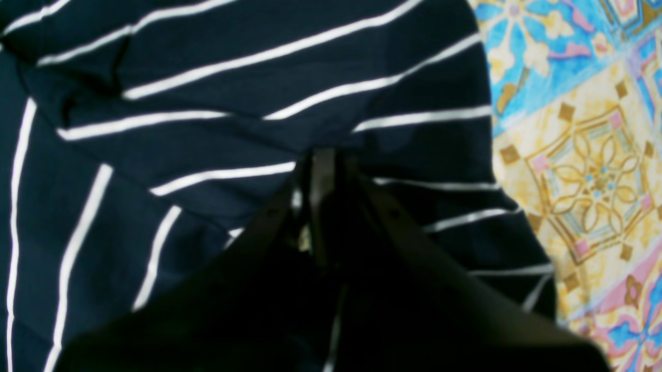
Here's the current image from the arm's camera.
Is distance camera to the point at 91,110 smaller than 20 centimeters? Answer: Yes.
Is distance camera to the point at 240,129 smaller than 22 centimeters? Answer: Yes.
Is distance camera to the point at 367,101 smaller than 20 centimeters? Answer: Yes.
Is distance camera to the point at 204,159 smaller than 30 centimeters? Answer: Yes.
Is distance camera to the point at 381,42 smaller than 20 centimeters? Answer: Yes.
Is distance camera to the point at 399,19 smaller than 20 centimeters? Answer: Yes.
